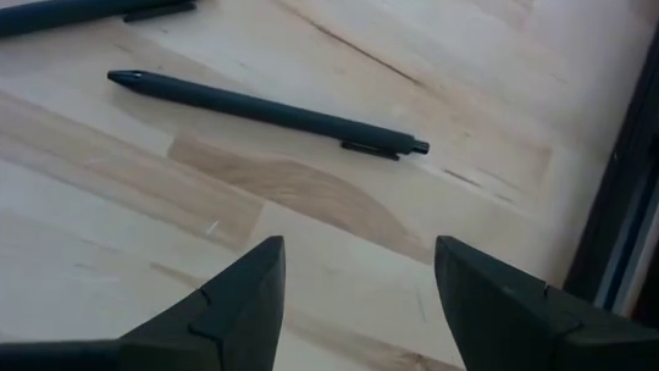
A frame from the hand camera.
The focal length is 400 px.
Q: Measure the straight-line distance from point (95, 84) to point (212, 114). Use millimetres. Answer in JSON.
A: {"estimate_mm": 48}
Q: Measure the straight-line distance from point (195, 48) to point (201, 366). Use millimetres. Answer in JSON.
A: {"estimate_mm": 155}
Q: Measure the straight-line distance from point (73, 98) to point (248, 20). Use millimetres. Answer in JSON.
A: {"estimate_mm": 80}
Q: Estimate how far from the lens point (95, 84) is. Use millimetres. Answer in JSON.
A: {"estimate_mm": 165}
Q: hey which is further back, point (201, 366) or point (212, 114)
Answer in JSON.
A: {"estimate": "point (212, 114)"}
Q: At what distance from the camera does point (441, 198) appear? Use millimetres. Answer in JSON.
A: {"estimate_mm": 203}
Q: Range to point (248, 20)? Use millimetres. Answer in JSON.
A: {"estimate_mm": 178}
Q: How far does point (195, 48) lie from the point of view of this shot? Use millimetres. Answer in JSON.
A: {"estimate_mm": 173}
